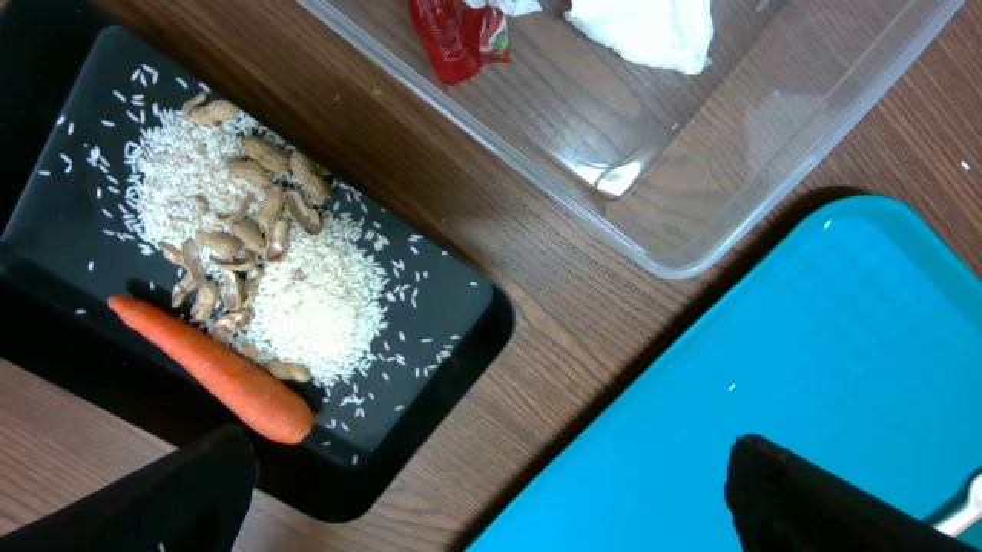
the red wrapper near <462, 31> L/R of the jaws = left
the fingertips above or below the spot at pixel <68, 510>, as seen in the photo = above
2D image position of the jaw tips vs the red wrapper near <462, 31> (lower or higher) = lower
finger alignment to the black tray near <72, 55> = left 210 millimeters, up 63 millimeters
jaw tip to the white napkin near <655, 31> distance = 233 millimeters
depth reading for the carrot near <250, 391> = 293 millimeters
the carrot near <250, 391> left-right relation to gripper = left
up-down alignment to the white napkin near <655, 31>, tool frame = up 73 millimeters
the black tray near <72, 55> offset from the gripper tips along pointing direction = 199 millimeters
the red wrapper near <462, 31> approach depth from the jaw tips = 179 millimeters
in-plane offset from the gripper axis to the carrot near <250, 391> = left 143 millimeters, down 118 millimeters
